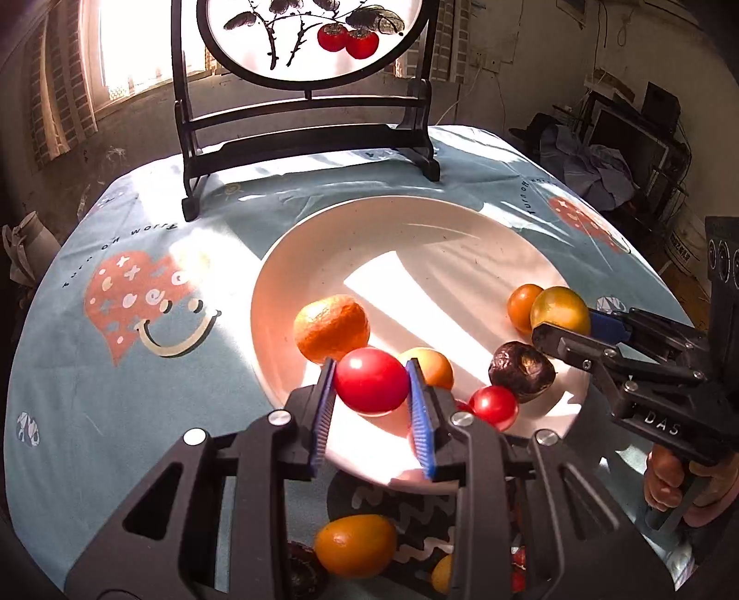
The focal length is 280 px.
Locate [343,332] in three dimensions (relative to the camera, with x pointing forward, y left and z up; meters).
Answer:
(0.155, 0.014, -0.022)

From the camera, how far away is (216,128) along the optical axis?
0.737m

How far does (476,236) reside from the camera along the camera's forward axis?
10.69 inches

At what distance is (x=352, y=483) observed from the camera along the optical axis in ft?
0.443

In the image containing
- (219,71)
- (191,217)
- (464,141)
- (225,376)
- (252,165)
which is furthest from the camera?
(219,71)

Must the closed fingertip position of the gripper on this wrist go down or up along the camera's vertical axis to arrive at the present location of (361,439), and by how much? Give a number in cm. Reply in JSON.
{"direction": "down", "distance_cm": 4.5}

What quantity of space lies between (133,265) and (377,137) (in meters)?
0.369

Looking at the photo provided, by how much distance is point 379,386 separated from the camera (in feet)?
0.334

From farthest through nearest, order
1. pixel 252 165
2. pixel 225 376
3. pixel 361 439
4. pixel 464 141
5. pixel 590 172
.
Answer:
1. pixel 590 172
2. pixel 464 141
3. pixel 252 165
4. pixel 225 376
5. pixel 361 439

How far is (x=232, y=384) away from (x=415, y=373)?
130mm

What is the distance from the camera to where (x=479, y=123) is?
100.7 cm

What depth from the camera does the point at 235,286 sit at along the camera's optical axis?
0.225 metres

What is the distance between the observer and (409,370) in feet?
0.369

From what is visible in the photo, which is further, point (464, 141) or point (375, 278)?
point (464, 141)

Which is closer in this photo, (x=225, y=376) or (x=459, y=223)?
(x=225, y=376)

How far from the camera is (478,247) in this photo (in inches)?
10.60

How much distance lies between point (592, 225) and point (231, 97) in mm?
1033

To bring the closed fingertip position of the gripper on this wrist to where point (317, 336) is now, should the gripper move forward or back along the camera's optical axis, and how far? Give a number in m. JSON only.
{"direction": "forward", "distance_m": 0.020}

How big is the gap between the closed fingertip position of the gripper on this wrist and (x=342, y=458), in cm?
4.7

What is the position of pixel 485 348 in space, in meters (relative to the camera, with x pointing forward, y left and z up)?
(0.196, -0.086, -0.041)

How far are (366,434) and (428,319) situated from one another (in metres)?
0.099

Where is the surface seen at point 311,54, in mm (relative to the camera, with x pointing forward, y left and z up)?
(264, 76, 308)

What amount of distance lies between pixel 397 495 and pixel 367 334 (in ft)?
0.325

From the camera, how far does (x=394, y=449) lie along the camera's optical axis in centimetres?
14.1

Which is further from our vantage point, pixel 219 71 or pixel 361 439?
pixel 219 71

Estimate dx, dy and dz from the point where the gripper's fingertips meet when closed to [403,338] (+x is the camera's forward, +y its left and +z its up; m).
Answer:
(0.068, -0.024, 0.003)

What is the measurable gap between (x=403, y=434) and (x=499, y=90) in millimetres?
1363
